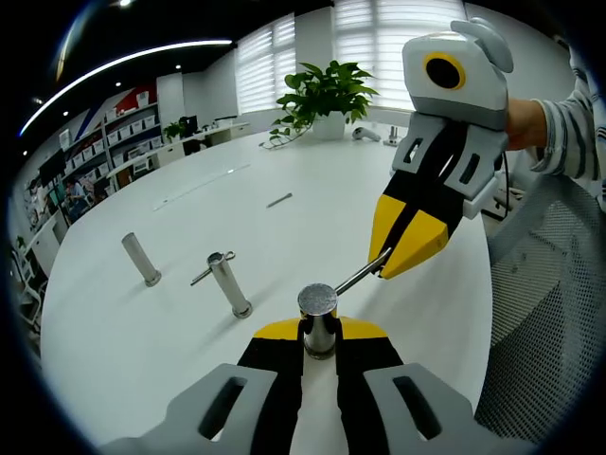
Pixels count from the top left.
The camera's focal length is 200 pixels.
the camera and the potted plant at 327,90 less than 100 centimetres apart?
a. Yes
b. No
a. Yes
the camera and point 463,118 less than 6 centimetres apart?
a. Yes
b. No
b. No
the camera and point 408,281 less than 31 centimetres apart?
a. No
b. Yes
b. Yes
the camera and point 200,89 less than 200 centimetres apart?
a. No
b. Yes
a. No
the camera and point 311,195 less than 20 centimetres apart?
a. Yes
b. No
b. No
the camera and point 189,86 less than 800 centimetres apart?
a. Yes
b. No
a. Yes
